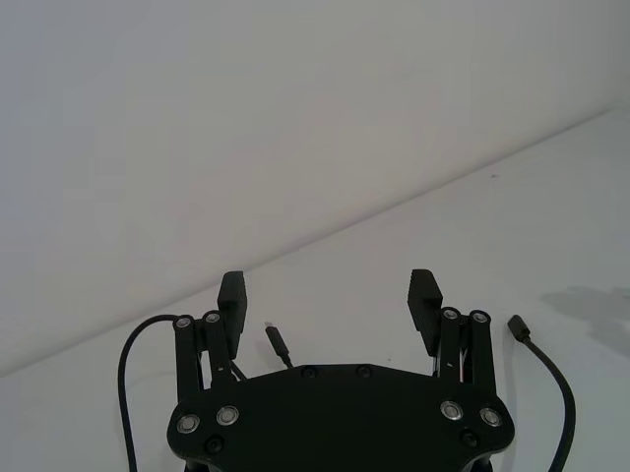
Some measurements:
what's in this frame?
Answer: A black two-fingered gripper is held open over a plain white surface by a pale wall, with black cable ends lying nearby.
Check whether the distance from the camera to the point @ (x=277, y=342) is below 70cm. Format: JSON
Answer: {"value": true}
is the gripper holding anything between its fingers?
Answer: No, the fingers are open with nothing gripped between them.
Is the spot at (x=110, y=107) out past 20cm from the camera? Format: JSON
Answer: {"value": true}
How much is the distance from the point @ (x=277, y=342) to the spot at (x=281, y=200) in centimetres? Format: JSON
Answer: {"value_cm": 19.2}
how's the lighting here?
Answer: It's fairly dim and flat, with a soft shadow on the right side.
